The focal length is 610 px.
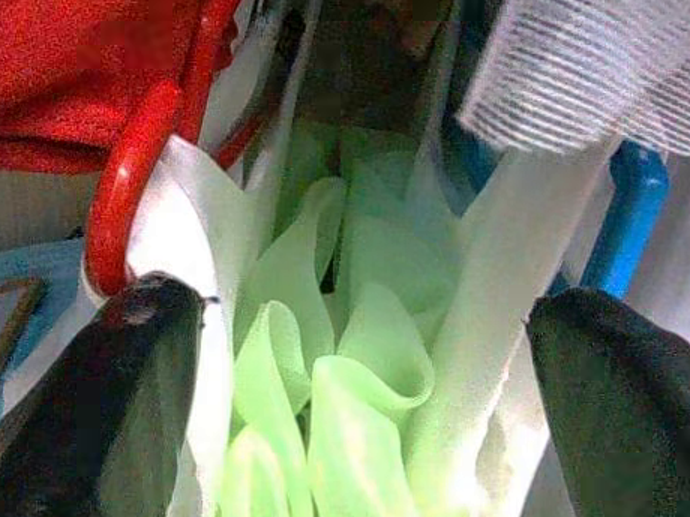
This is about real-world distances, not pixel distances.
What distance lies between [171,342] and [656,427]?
0.060 metres

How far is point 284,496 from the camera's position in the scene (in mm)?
155

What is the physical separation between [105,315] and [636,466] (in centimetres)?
7.0

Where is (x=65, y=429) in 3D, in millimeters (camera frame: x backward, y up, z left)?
(-61, -17, 29)

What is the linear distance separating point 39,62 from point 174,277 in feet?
0.124

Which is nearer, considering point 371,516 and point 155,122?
point 155,122

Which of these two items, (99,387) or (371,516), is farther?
(371,516)

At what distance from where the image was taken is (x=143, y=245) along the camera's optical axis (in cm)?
10.6

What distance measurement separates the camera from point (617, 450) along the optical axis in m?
0.077

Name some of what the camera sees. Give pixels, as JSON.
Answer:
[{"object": "green ruffles", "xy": [332, 418]}, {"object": "red hanger", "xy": [159, 119]}]

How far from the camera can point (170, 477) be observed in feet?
0.278

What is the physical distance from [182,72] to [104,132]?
0.020 m

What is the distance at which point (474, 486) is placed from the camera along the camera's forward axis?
0.546ft

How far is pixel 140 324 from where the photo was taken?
0.080 meters

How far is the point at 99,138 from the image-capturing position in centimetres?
10.1

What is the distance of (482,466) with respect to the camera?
17.0 cm

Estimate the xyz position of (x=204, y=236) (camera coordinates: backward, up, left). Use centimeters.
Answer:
(-10.7, 0.4, 2.5)

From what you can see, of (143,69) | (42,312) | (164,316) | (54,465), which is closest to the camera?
(54,465)
